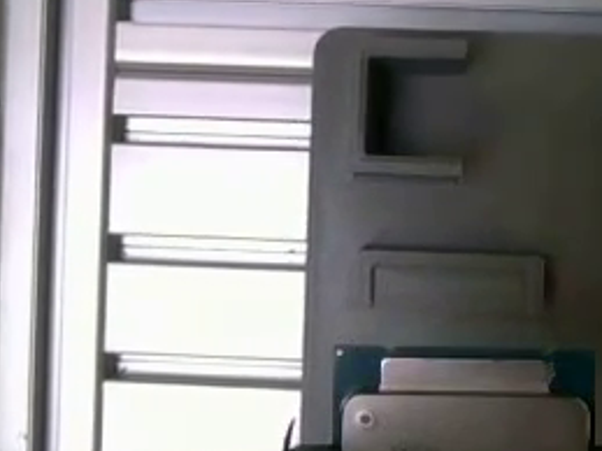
[INFO] d(the surface at (163, 56), the surface at (563, 317)): 16 centimetres
[INFO] estimated depth of the surface at (163, 56): 31 centimetres
[INFO] sensor-to-surface at (563, 317) distance: 29 centimetres
[INFO] estimated depth of the surface at (82, 117): 31 centimetres
[INFO] the surface at (3, 205) z distance from camera: 32 centimetres
[INFO] the surface at (138, 154) distance to camera: 31 centimetres
